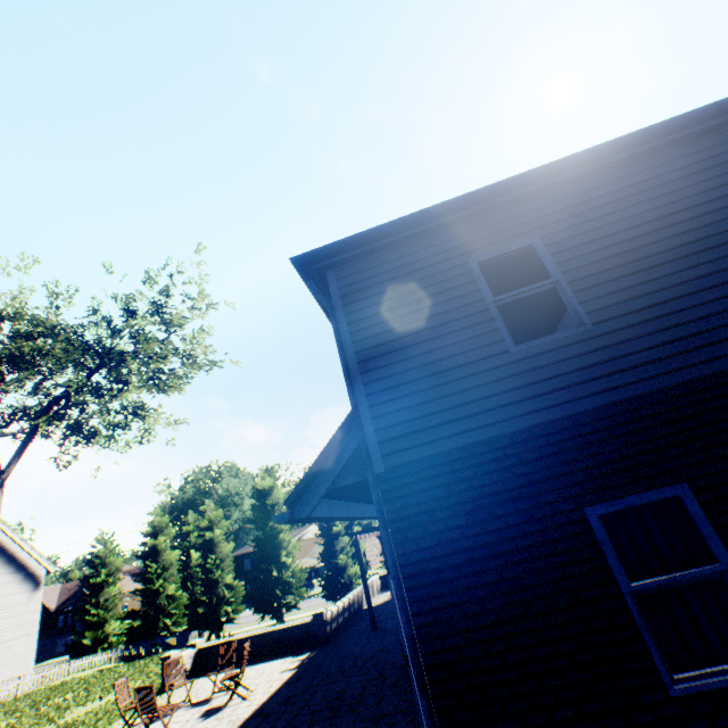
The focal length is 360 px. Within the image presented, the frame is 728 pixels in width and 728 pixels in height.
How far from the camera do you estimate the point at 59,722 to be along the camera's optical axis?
11586 millimetres

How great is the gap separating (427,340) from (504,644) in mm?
3453

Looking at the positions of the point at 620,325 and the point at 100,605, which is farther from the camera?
the point at 100,605

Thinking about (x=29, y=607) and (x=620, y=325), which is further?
(x=29, y=607)

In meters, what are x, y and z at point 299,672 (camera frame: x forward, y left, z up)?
(10.12, 1.79, -8.59)

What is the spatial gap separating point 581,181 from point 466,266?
2.17 m

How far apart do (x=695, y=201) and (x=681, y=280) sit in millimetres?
1279

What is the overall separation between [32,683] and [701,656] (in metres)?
30.6

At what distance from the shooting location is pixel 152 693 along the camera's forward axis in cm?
802

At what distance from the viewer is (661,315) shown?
175 inches

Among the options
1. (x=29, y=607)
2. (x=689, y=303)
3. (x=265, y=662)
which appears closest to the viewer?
(x=689, y=303)

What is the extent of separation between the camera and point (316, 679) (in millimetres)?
9219

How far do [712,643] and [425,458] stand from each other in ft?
10.4

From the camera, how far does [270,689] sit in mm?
9375

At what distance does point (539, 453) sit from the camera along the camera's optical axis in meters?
4.18

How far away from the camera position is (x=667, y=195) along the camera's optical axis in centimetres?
502

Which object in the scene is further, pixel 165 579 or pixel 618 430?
pixel 165 579

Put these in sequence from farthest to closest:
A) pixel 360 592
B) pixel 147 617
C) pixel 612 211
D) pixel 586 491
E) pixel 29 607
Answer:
1. pixel 147 617
2. pixel 29 607
3. pixel 360 592
4. pixel 612 211
5. pixel 586 491

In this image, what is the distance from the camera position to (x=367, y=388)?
16.3ft

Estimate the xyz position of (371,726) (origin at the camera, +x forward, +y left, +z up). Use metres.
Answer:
(6.22, -0.13, -6.19)

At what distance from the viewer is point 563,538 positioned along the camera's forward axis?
3.83m

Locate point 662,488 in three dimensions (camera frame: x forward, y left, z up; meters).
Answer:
(3.78, -3.10, -1.29)

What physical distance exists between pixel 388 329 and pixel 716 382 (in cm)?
382
